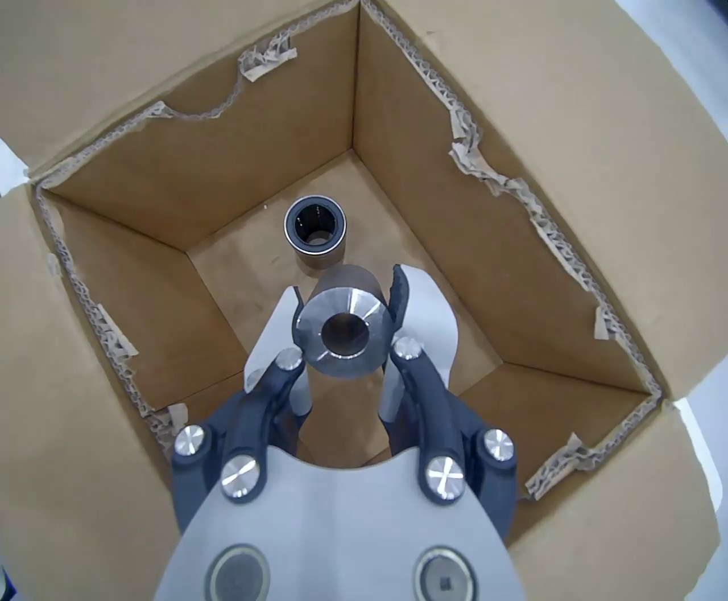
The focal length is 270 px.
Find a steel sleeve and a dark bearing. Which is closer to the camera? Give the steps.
Steel sleeve: pixel (346, 336), depth ≈ 10.3 cm
Dark bearing: pixel (314, 230), depth ≈ 26.6 cm
Compare the depths: 10.3 < 26.6
Closer to the camera: steel sleeve
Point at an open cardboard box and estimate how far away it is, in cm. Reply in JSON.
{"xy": [171, 142], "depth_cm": 16.7}
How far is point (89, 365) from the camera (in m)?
0.125
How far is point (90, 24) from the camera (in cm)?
11.7
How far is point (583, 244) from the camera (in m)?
0.133
